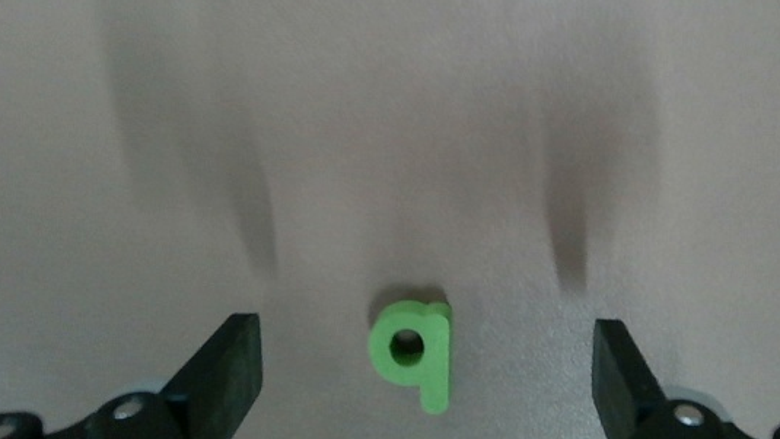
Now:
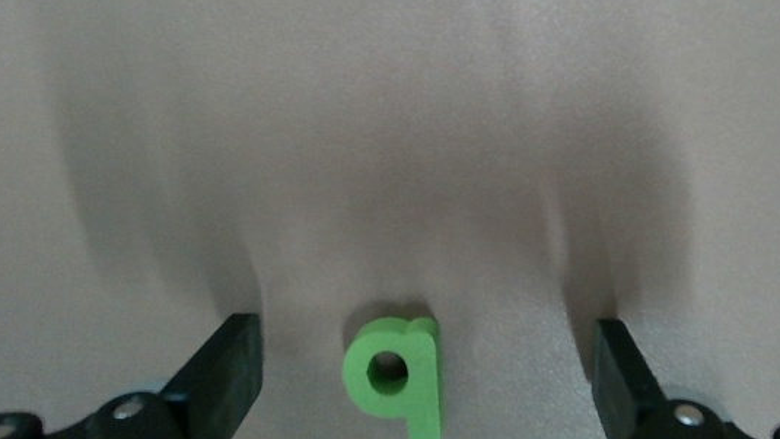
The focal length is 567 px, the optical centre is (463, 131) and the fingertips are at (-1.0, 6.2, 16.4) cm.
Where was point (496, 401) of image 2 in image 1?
[496, 377]
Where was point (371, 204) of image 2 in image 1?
[391, 194]
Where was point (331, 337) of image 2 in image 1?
[359, 314]
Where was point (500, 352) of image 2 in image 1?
[503, 335]
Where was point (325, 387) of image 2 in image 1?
[352, 356]
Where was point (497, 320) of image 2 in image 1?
[502, 307]
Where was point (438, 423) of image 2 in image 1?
[446, 392]
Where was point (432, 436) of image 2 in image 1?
[440, 403]
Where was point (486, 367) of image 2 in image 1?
[489, 348]
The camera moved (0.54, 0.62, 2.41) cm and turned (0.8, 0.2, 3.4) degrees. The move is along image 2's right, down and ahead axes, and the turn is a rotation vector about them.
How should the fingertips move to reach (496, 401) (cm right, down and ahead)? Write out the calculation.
Match in image 1: (496, 377)
Lens distortion: small
Corrected for the turn = (496, 377) rotated by (-0.8, -0.2, -3.4) degrees = (509, 384)
Parallax in y = 384 − 401 = -17 px
Pixels from centre = 384 − 131 = 253 px
Depth = (focal length × move down − pixels from centre × move ahead) ÷ parallax = (567 × 0.62 − 253 × 2.41) ÷ (-17) = (351.54 − 609.73) ÷ (-17) = -258.19 ÷ (-17) = 15.2 cm
Right of the camera = (x − centre x) × depth ÷ focal length = (496 − 463) × 15.2 ÷ 567 = 0.9 cm
Down from the camera = (y − centre y) × depth ÷ focal length = (401 − 131) × 15.2 ÷ 567 = 7.2 cm
Offset = (right, down, depth) − fingertips = (0.9, 7.2, 15.2) − (-1.0, 6.2, 16.4) = (1.9, 1.0, -1.2) cm
If I closed now, would that point be between the fingertips? yes
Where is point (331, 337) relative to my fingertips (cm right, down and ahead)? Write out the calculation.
Match in image 1: (359, 314)
Lens distortion: small
Corrected for the turn = (359, 314) rotated by (-0.8, -0.2, -3.4) degrees = (368, 329)
Parallax in x = 368 − 331 = 37 px
Pixels from centre = 368 − 463 = -95 px
Depth = (focal length × move right − pixels from centre × move ahead) ÷ parallax = (567 × 0.54 − (-95) × 2.41) ÷ 37 = (306.18 − (-228.95)) ÷ 37 = 535.13 ÷ 37 = 14.5 cm
Right of the camera = (x − centre x) × depth ÷ focal length = (331 − 463) × 14.5 ÷ 567 = -3.4 cm
Down from the camera = (y − centre y) × depth ÷ focal length = (337 − 131) × 14.5 ÷ 567 = 5.3 cm
Offset = (right, down, depth) − fingertips = (-3.4, 5.3, 14.5) − (-1.0, 6.2, 16.4) = (-2.4, -0.9, -1.9) cm
If I closed now, would that point be between the fingertips? maybe
